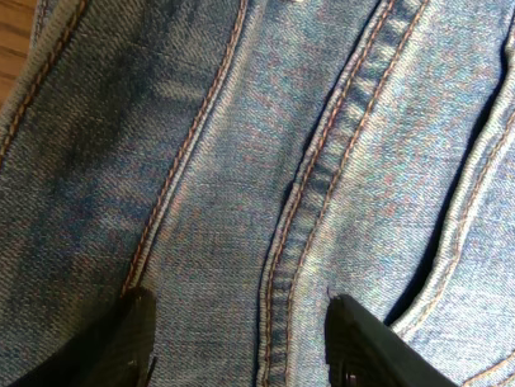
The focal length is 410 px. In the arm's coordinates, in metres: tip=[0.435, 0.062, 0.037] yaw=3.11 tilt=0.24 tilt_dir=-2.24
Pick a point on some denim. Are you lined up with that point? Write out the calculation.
Denim: pixel (325, 116)
Spot straight below the gripper: (228, 258)
Gap right in the image: about 0.027 m
Gap up in the image: about 0.040 m
Image right, in the arm's axes = (cos(yaw), sin(yaw)) = (cos(3.11), sin(3.11)) = (-1.000, 0.032)
Image up, in the arm's axes = (-sin(yaw), cos(yaw)) = (-0.032, -1.000)
Move = gap right * image right + gap up * image up = 0.027 * (-1.000, 0.032) + 0.040 * (-0.032, -1.000) = (-0.028, -0.039) m
Goal = tip + move = (0.435, 0.062) + (-0.028, -0.039) = (0.407, 0.023) m
Length of the move = sqrt((-0.028)^2 + (-0.039)^2) = 0.048 m
Lined up (within 0.02 m)? 0.048 >= 0.02, so no
